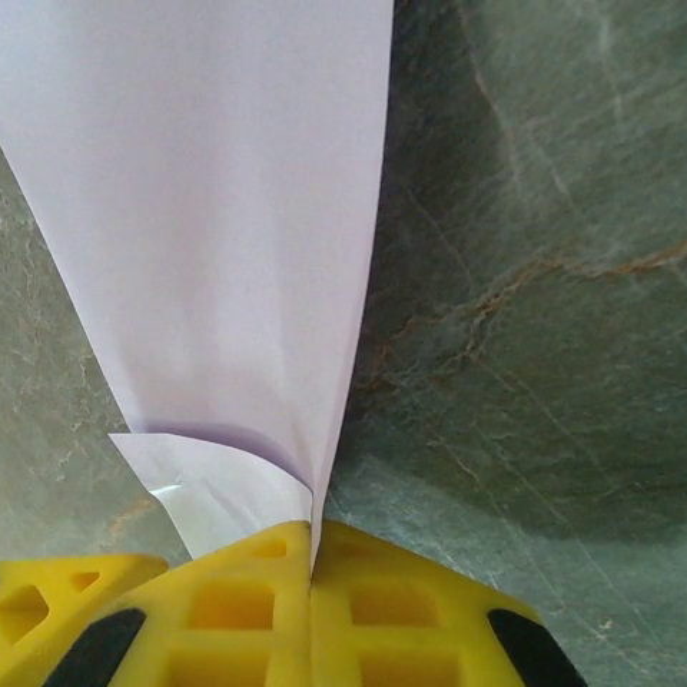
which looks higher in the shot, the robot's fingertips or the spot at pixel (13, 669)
the robot's fingertips
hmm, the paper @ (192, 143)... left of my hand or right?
left
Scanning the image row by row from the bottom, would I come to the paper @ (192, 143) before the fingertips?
no
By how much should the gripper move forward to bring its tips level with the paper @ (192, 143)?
23 millimeters
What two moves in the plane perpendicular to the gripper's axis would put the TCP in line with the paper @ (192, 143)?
left: 20 millimeters, up: 62 millimeters
